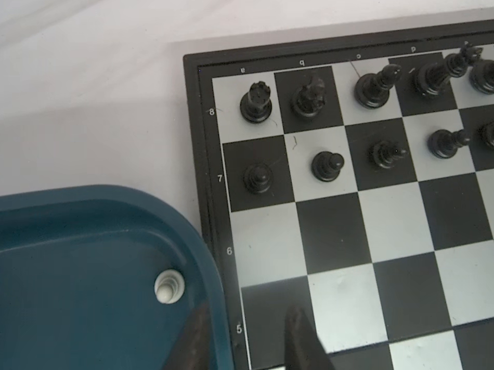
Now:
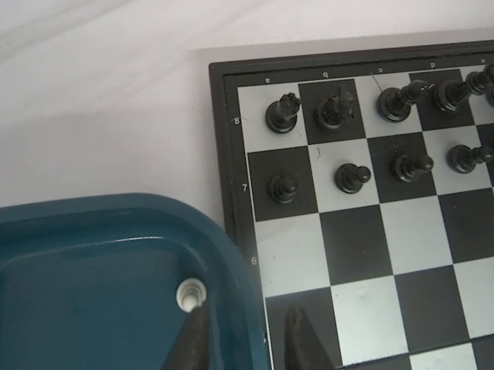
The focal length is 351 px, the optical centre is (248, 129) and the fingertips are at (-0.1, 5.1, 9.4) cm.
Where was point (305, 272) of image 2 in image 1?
[281, 261]
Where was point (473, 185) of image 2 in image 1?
[455, 170]
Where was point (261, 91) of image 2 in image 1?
[236, 81]
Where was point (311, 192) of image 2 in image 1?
[288, 181]
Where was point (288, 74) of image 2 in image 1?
[263, 63]
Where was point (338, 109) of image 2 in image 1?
[310, 97]
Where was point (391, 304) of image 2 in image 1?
[369, 292]
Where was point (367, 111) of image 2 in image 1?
[345, 99]
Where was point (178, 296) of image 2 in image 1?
[155, 288]
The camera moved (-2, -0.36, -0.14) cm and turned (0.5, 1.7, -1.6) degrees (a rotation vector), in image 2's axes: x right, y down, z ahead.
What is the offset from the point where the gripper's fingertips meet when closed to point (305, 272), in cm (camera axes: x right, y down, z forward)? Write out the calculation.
In image 1: (281, 261)
Lens distortion: small
With the camera's turn undone = (281, 261) rotated by (-0.5, -1.7, 1.6) degrees = (267, 265)
Shift in x = 267 − 305 = -38 px
Pixels from centre = 267 − 248 = 19 px
Depth = (focal length × move right − pixels from centre × move ahead) / shift = (351 × (-2) − 19 × (-0.14)) / (-38) = (-702 − (-2.66)) / (-38) = -699.34 / (-38) = 18.4 cm
Right of the camera ≈ 3.0 cm
Down from the camera ≈ 7.0 cm
Offset = (right, down, depth) − fingertips = (3.0, 7.0, 18.4) − (-0.1, 5.1, 9.4) = (3.1, 1.9, 9.0) cm
Is that point where the fingertips would close? no
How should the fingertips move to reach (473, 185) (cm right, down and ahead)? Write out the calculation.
In image 1: (455, 170)
Lens distortion: small
With the camera's turn undone = (455, 170) rotated by (-0.5, -1.7, 1.6) degrees = (440, 178)
Shift in x = 440 − 473 = -33 px
Pixels from centre = 440 − 248 = 192 px
Depth = (focal length × move right − pixels from centre × move ahead) / shift = (351 × (-2) − 192 × (-0.14)) / (-33) = (-702 − (-26.88)) / (-33) = -675.12 / (-33) = 20.5 cm
Right of the camera ≈ 13.2 cm
Down from the camera ≈ 3.1 cm
Offset = (right, down, depth) − fingertips = (13.2, 3.1, 20.5) − (-0.1, 5.1, 9.4) = (13.3, -2.0, 11.1) cm
Is that point where the fingertips would close? no
